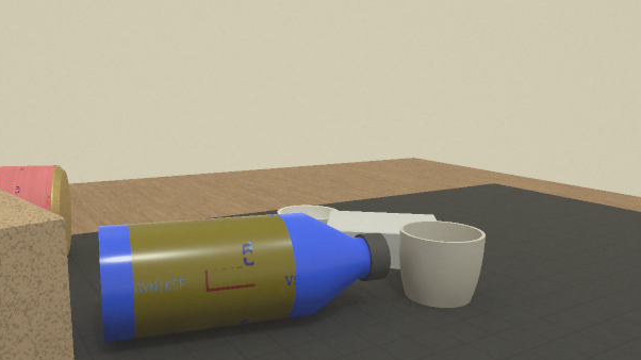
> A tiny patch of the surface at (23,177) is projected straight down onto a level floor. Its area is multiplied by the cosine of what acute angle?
approx. 29 deg
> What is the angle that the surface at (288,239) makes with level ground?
approx. 43 deg
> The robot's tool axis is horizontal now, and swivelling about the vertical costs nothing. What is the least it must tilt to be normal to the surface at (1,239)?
approx. 0 deg
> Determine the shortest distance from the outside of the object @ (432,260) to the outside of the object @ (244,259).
approx. 1.7cm
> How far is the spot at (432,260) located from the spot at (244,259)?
approx. 12.3cm
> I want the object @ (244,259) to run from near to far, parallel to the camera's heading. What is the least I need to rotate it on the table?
approx. 68 deg
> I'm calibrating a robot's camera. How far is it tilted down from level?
approx. 10 deg
